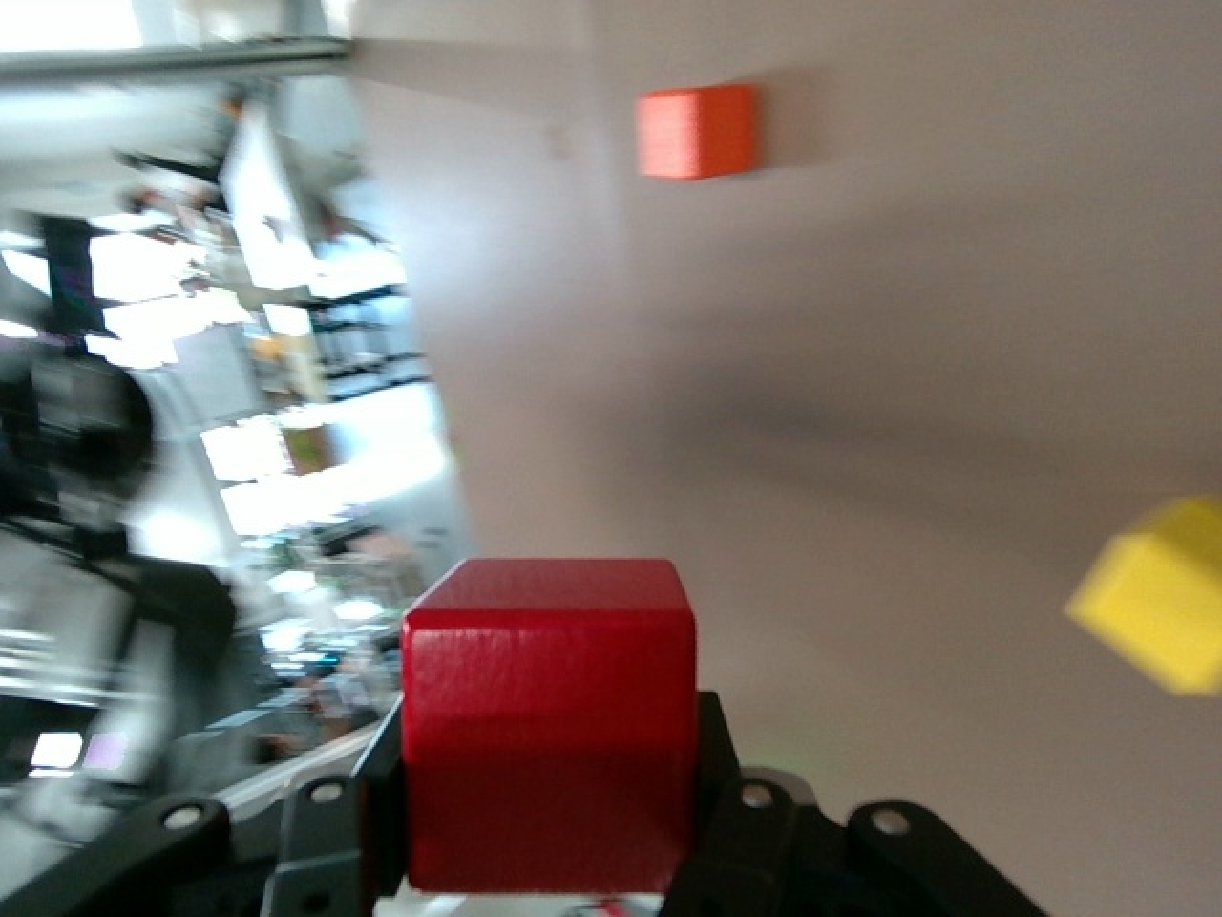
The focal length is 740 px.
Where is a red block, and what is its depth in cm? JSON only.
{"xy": [548, 669], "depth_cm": 12.5}
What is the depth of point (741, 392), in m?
0.539
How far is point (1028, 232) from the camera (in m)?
0.325
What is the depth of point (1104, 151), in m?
0.290
